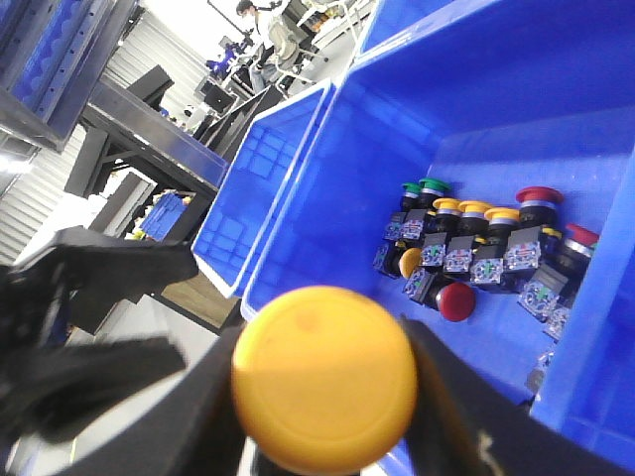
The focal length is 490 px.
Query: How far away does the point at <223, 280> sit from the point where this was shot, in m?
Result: 0.680m
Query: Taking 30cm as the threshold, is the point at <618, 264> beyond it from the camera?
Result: nope
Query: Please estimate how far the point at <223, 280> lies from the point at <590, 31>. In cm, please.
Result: 50.9cm
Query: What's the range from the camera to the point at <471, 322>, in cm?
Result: 47.0cm
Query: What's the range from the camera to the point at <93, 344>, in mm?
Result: 230mm
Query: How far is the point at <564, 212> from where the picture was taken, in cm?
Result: 43.2cm
